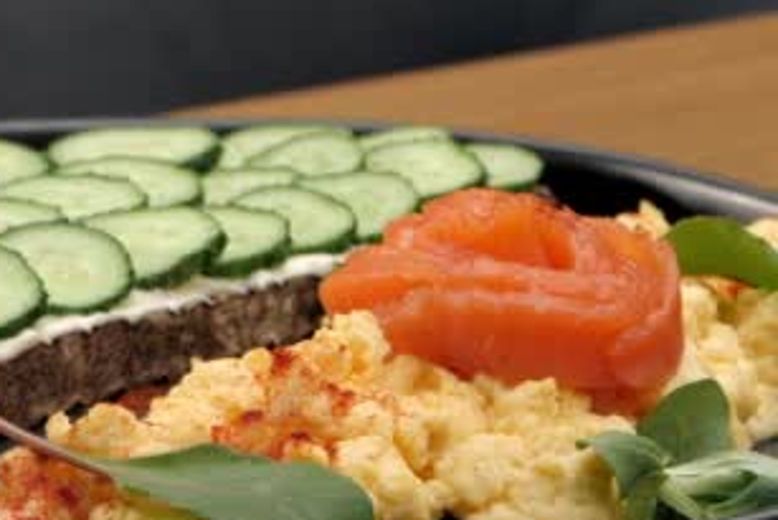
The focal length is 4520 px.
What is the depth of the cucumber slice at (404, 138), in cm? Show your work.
Edge pixels: (359, 143), (447, 131)
True size ≈ 2.4 cm
Apparent size = √((447 − 359)² + (143 − 131)²) = 89 px
Distance from the camera = focal length × true size / apparent size = 4520 × 2.4 / 89 = 121.9 cm
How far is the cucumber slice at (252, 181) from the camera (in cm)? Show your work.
Edge pixels: (201, 189), (297, 178)
True size ≈ 2.5 cm
Apparent size = √((297 − 201)² + (189 − 178)²) = 97 px
Distance from the camera = focal length × true size / apparent size = 4520 × 2.5 / 97 = 116.5 cm
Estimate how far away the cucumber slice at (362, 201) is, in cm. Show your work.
Edge pixels: (298, 184), (410, 184)
True size ≈ 2.9 cm
Apparent size = 410 − 298 = 112 px
Distance from the camera = focal length × true size / apparent size = 4520 × 2.9 / 112 = 117.0 cm
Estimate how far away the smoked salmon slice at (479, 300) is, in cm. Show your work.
Edge pixels: (325, 277), (679, 366)
True size ≈ 7.9 cm
Apparent size = √((679 − 325)² + (366 − 277)²) = 365 px
Distance from the camera = focal length × true size / apparent size = 4520 × 7.9 / 365 = 97.8 cm
